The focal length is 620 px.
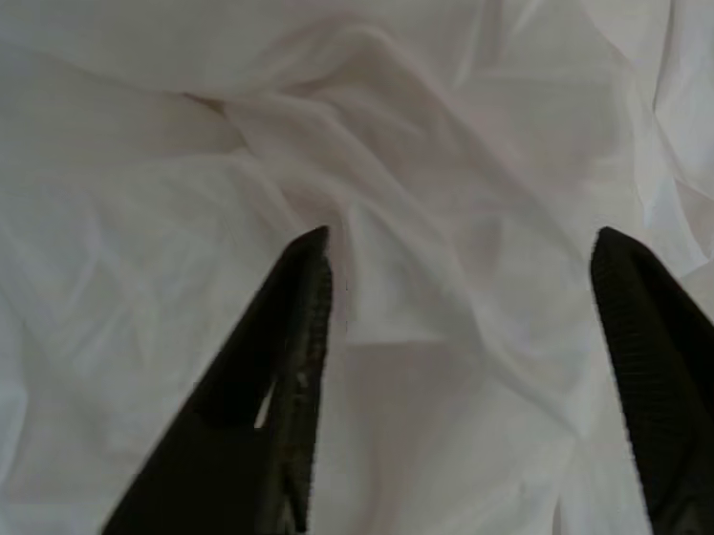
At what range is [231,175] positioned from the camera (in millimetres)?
263

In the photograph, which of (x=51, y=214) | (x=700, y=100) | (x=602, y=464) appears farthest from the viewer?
(x=700, y=100)

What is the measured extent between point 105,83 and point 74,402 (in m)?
0.115

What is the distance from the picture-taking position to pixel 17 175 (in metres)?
0.217

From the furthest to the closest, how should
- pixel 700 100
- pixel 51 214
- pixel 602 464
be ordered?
1. pixel 700 100
2. pixel 602 464
3. pixel 51 214

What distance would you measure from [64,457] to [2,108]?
123mm

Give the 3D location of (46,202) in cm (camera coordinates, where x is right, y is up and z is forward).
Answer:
(-10.6, 2.2, 22.3)

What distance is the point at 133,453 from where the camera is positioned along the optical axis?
24.5cm

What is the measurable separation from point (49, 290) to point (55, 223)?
24mm

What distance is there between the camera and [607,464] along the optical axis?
0.949ft

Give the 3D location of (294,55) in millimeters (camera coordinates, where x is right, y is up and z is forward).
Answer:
(-26, 94, 279)

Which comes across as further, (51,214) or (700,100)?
(700,100)

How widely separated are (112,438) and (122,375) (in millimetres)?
24

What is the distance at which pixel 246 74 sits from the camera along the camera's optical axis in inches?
10.48

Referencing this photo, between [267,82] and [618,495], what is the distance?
0.821ft

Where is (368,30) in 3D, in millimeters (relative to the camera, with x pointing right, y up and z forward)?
(6, 111, 292)

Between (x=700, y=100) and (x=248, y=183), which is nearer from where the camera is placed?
(x=248, y=183)

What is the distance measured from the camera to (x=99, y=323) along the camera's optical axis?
0.235 m

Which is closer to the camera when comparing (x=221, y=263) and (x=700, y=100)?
(x=221, y=263)

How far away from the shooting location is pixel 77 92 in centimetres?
22.7

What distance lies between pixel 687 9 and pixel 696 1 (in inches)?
0.69

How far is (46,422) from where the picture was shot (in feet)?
0.747

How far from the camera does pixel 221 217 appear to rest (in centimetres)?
26.0
